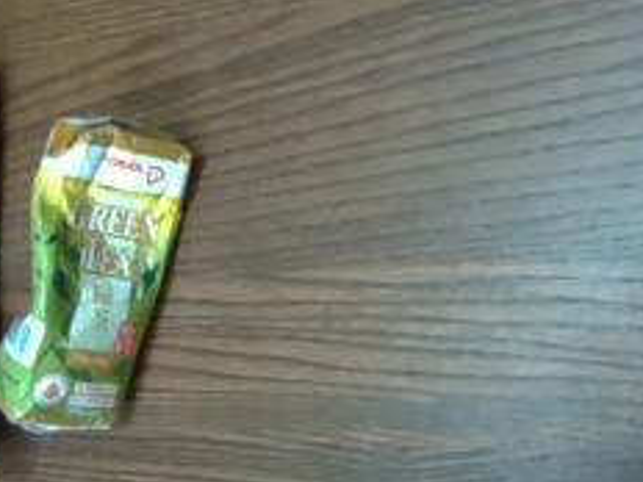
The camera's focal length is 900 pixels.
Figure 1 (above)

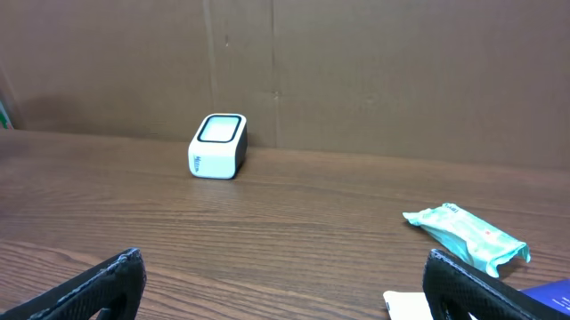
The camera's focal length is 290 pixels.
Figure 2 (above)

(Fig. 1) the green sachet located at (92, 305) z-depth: 39.2 centimetres
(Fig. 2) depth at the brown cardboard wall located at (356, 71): 56.1 centimetres
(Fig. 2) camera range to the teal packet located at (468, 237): 34.0 centimetres
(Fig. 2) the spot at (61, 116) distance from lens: 79.9 centimetres
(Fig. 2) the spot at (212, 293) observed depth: 30.6 centimetres
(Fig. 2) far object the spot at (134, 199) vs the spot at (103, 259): the spot at (134, 199)
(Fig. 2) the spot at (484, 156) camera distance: 56.7 centimetres
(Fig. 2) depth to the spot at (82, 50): 69.1 centimetres
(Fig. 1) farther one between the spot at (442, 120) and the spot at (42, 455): the spot at (42, 455)
